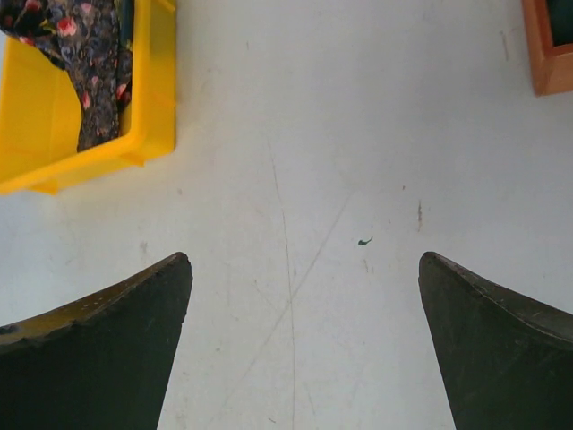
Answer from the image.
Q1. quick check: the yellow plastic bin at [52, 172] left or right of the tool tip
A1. left

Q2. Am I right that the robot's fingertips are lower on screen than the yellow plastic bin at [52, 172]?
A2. yes

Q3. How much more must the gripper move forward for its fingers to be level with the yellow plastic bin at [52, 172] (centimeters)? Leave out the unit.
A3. 20.5

